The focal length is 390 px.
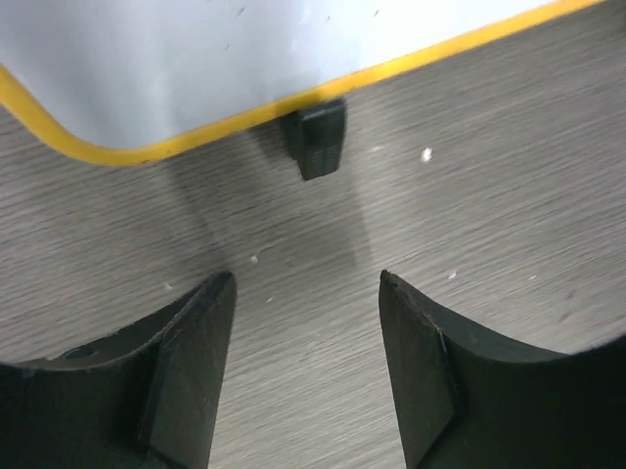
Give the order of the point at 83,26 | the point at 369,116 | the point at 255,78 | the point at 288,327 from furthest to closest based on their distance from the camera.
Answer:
the point at 288,327
the point at 369,116
the point at 255,78
the point at 83,26

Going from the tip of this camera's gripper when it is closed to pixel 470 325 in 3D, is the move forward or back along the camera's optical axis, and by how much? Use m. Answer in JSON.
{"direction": "back", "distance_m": 0.056}

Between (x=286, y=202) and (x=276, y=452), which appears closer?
(x=286, y=202)

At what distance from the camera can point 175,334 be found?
3.46 inches

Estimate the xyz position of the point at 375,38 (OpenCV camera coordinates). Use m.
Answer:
(0.016, -0.053, 0.101)

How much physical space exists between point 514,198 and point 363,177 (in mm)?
77

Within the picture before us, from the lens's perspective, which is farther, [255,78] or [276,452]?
[276,452]

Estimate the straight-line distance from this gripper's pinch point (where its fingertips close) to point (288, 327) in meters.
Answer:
0.031

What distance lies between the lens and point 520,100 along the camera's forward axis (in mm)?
156

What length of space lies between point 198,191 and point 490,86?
0.120 metres

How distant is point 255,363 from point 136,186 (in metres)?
0.092

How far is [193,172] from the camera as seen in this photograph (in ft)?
0.438

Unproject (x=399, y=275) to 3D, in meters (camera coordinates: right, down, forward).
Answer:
(0.039, 0.017, 0.174)

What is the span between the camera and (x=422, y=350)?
9.5cm

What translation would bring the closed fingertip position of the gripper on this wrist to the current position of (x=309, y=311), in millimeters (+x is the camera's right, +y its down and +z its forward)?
(1, 15, 20)

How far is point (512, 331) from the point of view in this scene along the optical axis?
21.0 cm

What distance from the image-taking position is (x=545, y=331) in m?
0.218

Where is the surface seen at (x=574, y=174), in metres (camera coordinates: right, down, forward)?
(0.123, -0.029, 0.179)

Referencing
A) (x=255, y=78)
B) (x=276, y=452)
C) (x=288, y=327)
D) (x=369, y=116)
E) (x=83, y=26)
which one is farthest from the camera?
(x=276, y=452)

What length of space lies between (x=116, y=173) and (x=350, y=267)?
0.096 metres

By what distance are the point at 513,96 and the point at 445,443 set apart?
13.6 centimetres

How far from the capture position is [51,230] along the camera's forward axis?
12.8 centimetres

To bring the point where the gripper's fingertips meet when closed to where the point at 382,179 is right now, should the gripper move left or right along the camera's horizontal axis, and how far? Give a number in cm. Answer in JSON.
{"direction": "right", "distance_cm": 3.1}

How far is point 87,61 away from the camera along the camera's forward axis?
7.8cm

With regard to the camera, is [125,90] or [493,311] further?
[493,311]

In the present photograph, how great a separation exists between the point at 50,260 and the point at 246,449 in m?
0.130

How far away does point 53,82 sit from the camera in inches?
3.12
